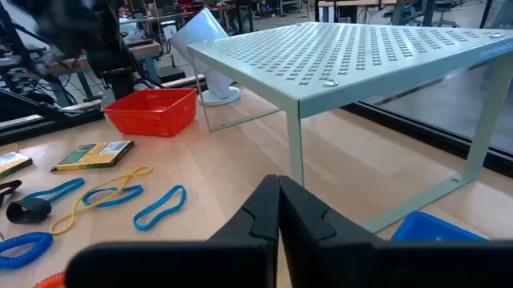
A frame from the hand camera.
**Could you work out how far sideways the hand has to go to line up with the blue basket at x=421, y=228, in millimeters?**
right: 104

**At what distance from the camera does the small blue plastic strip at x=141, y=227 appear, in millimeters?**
277

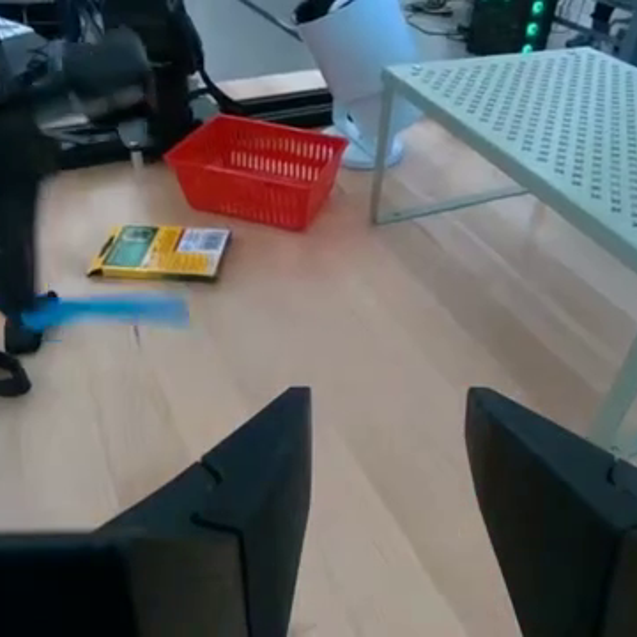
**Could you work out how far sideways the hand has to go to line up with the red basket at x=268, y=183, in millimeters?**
left: 80

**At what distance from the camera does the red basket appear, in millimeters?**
525

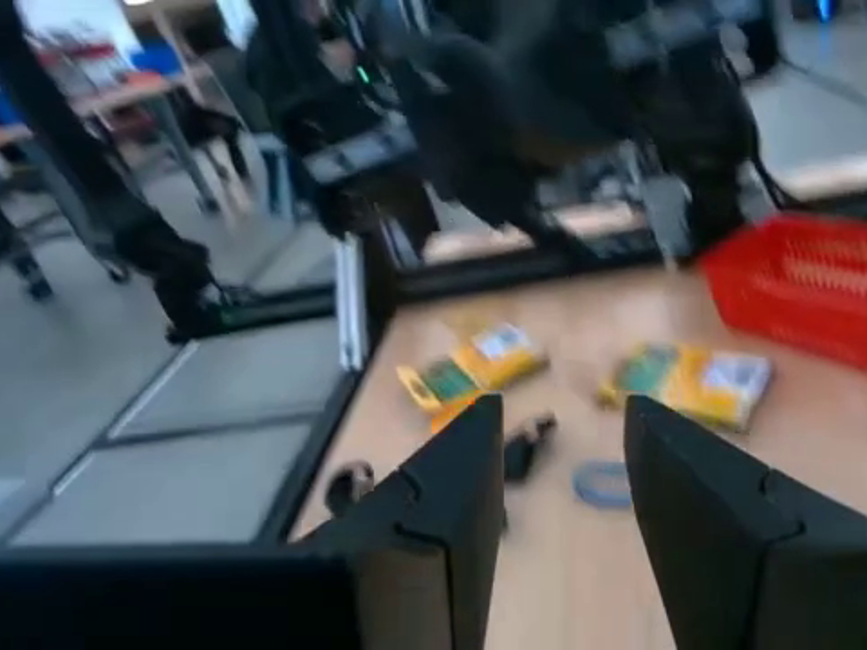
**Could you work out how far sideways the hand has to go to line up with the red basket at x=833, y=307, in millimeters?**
right: 203

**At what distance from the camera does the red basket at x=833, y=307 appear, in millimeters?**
393

